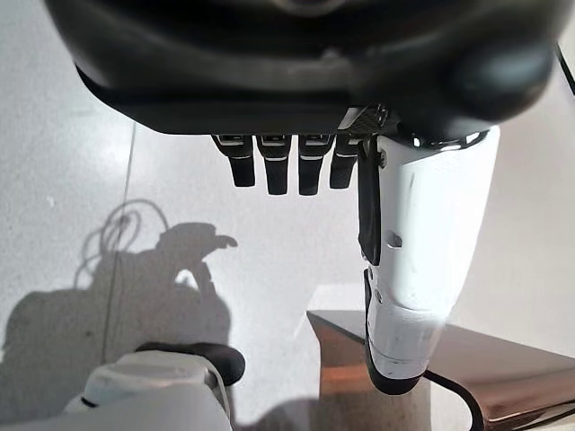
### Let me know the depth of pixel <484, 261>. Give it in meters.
0.83 m

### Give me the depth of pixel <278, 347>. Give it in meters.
0.57 m

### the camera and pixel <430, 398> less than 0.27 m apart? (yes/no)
no

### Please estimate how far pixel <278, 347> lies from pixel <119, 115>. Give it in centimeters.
55 cm

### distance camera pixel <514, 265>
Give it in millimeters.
865 mm

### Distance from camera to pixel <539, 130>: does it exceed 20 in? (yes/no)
yes

